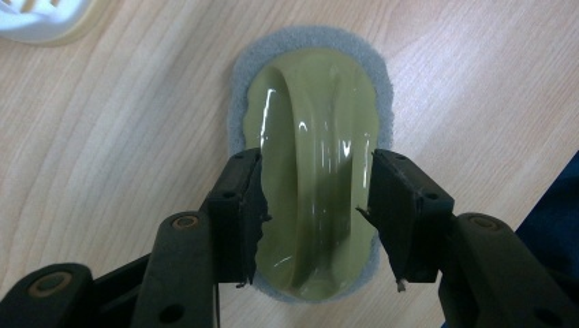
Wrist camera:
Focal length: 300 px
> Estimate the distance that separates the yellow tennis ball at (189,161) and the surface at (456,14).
This image doesn't seem to have a yellow tennis ball in it.
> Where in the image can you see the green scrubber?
(310,170)
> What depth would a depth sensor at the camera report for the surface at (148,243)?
about 0.166m
